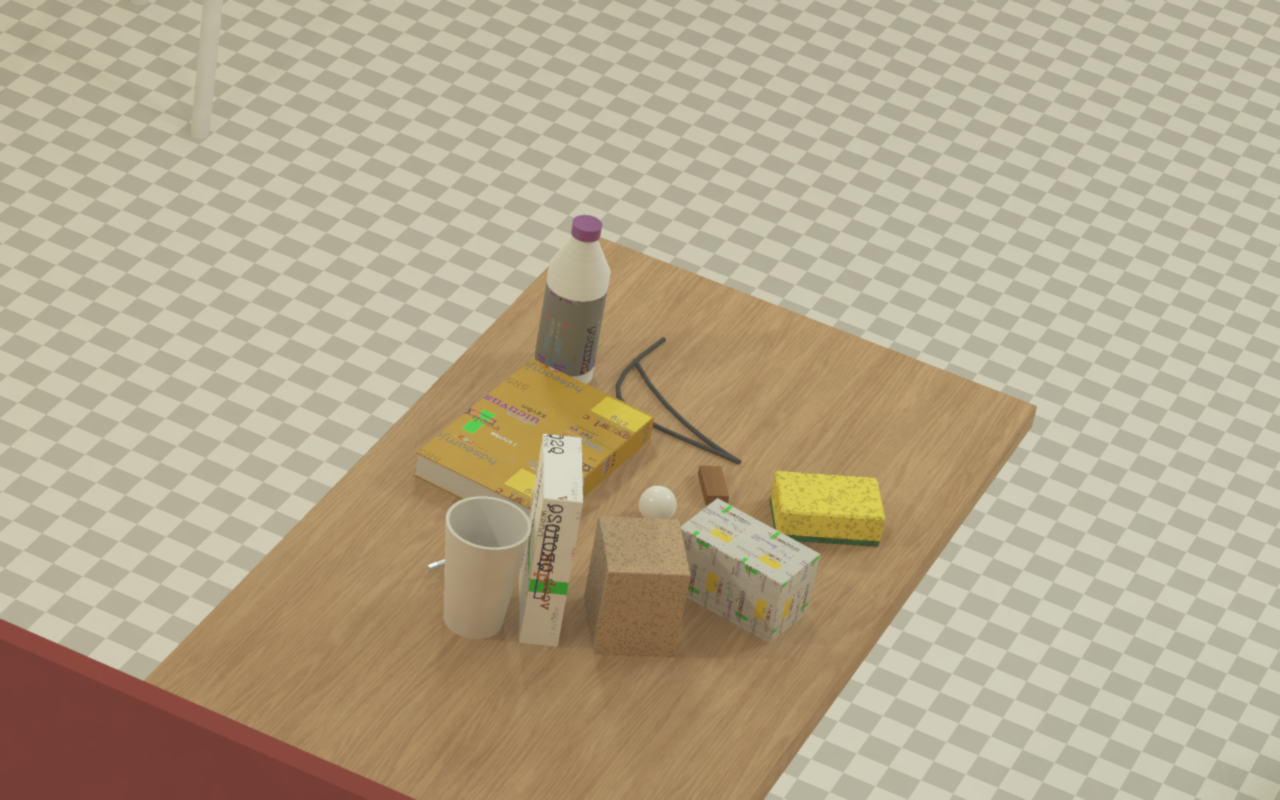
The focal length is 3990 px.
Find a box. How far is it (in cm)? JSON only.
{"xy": [636, 586], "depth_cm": 364.4}
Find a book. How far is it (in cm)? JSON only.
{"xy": [515, 430], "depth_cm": 390.4}
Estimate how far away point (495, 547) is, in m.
3.607
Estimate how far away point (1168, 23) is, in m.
6.577
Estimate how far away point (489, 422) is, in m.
3.908
